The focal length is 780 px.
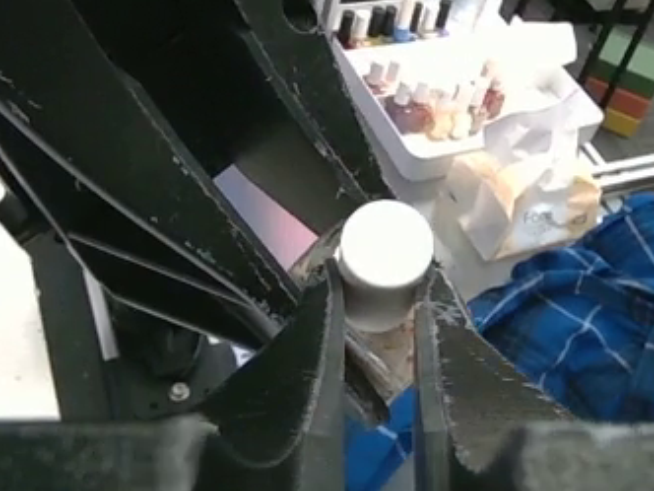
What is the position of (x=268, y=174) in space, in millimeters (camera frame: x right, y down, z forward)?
(-14, -18, 191)

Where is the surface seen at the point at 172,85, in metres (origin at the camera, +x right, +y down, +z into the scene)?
(-0.033, -0.034, 0.168)

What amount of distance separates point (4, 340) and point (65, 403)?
0.240ft

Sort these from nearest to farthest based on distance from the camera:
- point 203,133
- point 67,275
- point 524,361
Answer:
point 203,133 → point 524,361 → point 67,275

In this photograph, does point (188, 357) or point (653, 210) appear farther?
point (653, 210)

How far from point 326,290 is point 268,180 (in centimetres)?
6.8

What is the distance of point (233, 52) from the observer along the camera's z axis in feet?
0.535

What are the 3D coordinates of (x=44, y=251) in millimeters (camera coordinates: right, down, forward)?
(-237, 4, 673)

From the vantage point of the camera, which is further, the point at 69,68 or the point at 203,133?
the point at 203,133

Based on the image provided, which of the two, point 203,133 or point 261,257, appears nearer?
point 261,257

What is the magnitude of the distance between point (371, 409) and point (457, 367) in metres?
0.075

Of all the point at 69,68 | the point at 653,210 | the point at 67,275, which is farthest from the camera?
the point at 653,210

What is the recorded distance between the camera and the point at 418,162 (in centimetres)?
77.8

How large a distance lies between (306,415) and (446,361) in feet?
0.075

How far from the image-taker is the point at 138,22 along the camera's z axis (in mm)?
154

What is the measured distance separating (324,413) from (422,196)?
720 millimetres

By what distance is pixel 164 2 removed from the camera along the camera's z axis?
155 mm

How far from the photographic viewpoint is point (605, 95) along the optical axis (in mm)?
2105

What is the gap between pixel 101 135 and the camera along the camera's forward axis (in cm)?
13.8

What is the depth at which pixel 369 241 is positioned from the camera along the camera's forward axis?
0.438 ft

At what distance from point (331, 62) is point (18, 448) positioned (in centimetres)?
13.2

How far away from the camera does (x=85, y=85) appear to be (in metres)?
0.134

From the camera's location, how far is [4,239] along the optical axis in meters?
0.672
